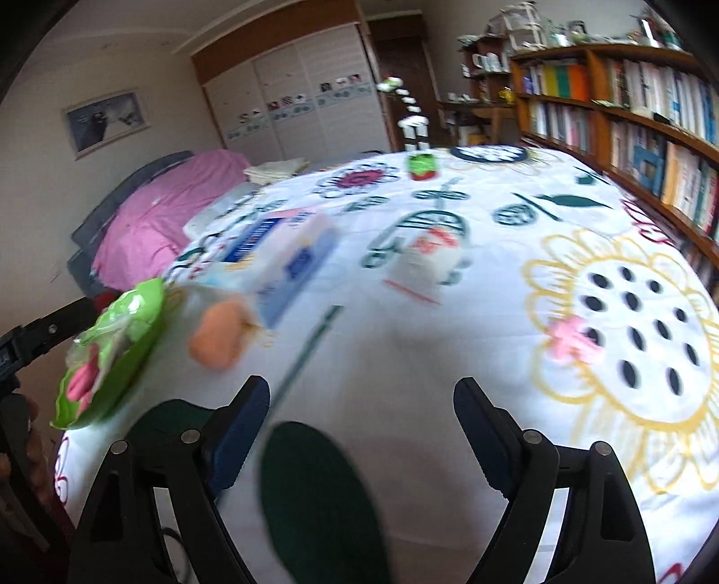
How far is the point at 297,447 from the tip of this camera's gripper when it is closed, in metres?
0.06

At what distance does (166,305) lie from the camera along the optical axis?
12.51 inches

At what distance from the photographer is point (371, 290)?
0.23 metres

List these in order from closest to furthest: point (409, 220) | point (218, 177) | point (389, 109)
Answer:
point (409, 220), point (218, 177), point (389, 109)

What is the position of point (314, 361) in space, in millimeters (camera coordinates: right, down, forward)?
(-32, 39, 188)

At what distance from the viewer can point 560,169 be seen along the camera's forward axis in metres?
0.33

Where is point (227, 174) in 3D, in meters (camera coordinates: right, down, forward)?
(-1.100, -1.083, 1.926)

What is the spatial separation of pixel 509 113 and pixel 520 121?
10.5 centimetres

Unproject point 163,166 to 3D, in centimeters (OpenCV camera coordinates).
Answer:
(-198.0, -139.4, 200.1)

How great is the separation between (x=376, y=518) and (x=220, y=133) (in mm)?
4454

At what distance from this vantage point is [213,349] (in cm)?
18.7

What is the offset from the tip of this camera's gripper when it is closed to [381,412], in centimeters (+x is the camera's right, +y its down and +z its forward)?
(1.1, 2.4, 2.0)

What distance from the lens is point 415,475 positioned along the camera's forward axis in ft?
0.39

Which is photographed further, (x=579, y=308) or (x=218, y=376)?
(x=218, y=376)

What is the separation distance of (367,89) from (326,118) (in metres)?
0.67

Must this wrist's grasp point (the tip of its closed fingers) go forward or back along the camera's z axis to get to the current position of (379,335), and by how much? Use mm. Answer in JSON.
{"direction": "forward", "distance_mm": 61}

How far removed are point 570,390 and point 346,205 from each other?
0.34 meters

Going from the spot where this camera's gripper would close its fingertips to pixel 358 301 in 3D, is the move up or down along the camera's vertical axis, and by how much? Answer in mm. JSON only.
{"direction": "up", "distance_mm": 39}

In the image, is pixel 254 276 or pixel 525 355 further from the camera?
pixel 254 276

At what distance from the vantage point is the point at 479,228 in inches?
9.86

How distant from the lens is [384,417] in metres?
0.15

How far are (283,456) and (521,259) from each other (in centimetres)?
23.1

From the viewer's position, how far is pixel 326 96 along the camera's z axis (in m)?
2.78

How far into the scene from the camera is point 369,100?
110.02 inches

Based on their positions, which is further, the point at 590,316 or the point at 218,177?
the point at 218,177

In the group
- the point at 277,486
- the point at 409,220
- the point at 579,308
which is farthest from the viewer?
the point at 409,220

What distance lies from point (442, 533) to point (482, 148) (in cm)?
56.6
